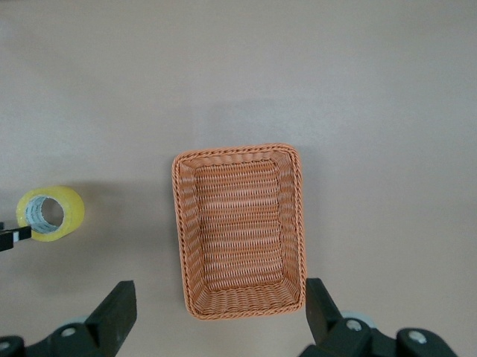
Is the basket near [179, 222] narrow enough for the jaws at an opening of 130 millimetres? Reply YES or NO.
NO
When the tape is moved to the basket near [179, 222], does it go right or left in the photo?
right
